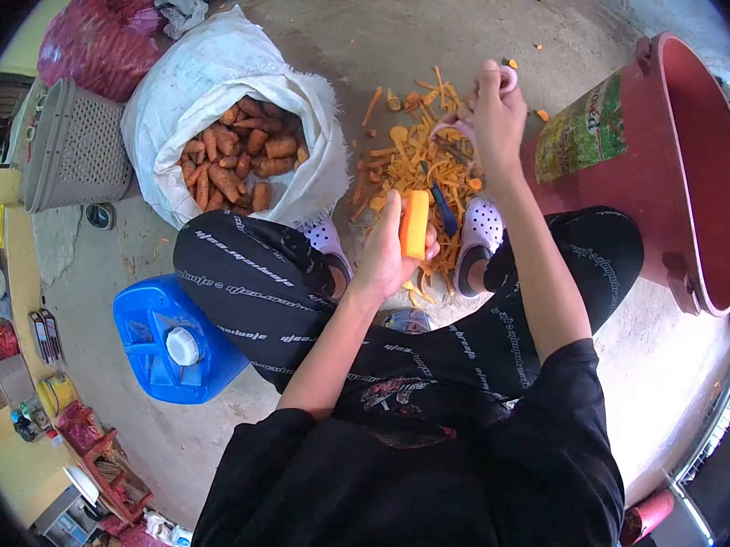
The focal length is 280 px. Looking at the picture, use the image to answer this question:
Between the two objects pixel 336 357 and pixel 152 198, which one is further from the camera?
pixel 152 198

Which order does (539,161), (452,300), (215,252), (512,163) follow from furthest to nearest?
1. (452,300)
2. (539,161)
3. (215,252)
4. (512,163)

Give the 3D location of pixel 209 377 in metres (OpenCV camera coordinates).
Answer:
(-0.301, 0.199, 0.452)

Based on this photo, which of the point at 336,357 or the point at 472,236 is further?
the point at 472,236

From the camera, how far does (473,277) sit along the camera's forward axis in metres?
0.601

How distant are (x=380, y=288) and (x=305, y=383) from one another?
0.147 m

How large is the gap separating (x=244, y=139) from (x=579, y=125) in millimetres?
765

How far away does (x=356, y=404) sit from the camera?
13.49 inches

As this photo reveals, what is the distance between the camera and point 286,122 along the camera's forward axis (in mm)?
601

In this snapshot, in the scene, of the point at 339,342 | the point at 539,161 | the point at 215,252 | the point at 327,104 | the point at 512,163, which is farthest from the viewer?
the point at 327,104

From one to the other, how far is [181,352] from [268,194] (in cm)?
44.0

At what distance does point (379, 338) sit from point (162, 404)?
1089 millimetres

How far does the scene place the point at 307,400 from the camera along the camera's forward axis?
1.028 feet

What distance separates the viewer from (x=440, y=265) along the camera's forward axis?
2.237 feet

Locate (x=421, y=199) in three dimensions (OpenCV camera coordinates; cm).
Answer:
(6.0, -8.0, 29.2)

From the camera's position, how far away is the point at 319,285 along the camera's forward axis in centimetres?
51.4

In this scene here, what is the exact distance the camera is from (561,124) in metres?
0.383

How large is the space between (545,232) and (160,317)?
0.619m

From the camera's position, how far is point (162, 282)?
16.63 inches

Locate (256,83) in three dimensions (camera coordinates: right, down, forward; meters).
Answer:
(-0.234, -0.401, 0.461)

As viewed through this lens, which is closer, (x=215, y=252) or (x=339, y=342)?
(x=215, y=252)

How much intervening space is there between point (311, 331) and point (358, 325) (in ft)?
0.216

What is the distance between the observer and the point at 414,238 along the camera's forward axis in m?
0.298
